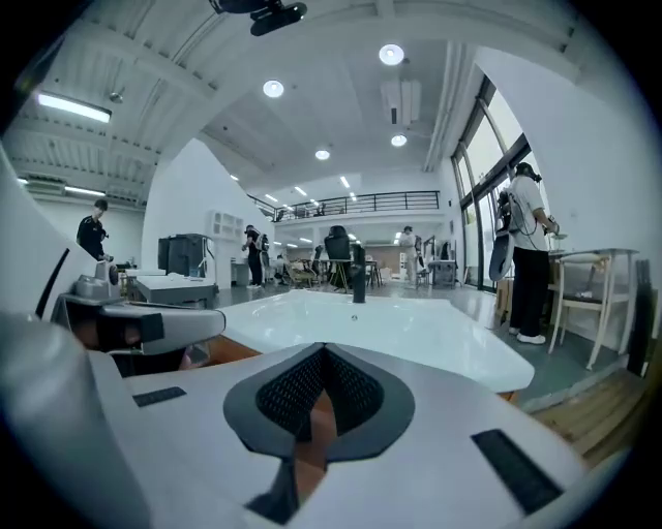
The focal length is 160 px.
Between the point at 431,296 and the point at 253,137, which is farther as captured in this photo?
the point at 253,137

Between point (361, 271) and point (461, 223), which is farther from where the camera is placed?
point (461, 223)

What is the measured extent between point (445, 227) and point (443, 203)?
94.4cm

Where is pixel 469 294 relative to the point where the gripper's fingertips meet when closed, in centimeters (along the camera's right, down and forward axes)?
(295.9, 55.6, 251.3)

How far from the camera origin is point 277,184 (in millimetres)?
7150

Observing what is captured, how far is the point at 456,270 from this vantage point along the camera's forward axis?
400.8 cm

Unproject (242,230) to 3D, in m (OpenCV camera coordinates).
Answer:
(-2.441, -0.999, 4.051)

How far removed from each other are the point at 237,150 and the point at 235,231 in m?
4.476

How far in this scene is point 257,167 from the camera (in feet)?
21.372

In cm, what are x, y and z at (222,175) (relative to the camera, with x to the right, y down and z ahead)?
(-281.9, -242.9, 335.2)

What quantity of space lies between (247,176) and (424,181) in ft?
27.677

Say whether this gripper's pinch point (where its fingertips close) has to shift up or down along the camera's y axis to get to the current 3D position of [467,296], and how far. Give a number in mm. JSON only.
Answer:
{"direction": "down", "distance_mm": 551}

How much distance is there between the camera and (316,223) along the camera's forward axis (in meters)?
6.531

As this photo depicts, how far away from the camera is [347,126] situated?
14.163ft

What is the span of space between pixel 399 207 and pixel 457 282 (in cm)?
341.3

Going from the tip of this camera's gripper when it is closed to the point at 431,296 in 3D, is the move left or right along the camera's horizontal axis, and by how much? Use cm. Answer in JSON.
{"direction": "right", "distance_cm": 206.4}

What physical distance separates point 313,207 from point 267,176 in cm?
317.5

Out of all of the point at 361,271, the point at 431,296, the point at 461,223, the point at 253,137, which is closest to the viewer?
the point at 361,271

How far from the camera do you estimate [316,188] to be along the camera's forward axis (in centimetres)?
697.9

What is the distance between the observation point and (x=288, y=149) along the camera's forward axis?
5.497 metres

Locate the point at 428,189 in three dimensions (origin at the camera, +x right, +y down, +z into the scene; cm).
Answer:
(389.9, -299.6, 515.0)

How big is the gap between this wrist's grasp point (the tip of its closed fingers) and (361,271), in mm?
404

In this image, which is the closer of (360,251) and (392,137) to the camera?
(360,251)

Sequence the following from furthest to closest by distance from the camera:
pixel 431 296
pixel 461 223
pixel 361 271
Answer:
pixel 461 223 → pixel 431 296 → pixel 361 271

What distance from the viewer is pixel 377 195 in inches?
229.47

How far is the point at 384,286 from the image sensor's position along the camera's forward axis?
13.555ft

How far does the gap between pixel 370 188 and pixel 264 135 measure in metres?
4.740
